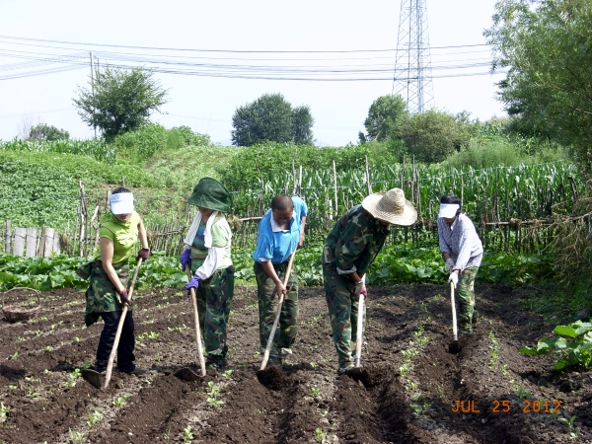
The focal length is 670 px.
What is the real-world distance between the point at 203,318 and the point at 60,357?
5.25 ft

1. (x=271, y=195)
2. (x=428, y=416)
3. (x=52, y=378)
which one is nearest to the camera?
(x=428, y=416)

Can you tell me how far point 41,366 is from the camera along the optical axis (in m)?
6.38

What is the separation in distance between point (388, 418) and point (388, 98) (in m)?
45.8

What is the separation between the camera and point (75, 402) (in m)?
5.23

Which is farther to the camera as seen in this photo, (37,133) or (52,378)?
(37,133)

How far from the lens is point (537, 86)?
10555 millimetres

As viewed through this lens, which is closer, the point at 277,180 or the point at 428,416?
the point at 428,416

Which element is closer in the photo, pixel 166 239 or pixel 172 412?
pixel 172 412

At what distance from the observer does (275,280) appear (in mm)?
5996

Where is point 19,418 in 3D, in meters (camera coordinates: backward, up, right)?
(-4.86, -1.43, -2.01)

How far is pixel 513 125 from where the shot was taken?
13633mm

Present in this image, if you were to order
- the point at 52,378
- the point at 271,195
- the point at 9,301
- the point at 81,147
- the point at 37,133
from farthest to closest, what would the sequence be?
the point at 37,133, the point at 81,147, the point at 271,195, the point at 9,301, the point at 52,378

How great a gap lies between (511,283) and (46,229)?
34.7 ft

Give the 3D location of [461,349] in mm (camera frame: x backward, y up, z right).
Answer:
(-6699, -1282, 1659)

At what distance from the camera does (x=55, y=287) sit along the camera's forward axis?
1188 centimetres

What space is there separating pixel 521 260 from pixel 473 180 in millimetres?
4791

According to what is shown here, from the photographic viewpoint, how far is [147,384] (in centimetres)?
577

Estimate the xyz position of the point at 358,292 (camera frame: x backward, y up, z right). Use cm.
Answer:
(-586, -62, 55)

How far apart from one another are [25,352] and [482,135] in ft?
89.3

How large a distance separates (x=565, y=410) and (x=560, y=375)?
0.93 m

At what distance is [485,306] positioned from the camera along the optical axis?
9.27 m

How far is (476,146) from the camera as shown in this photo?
2445 centimetres
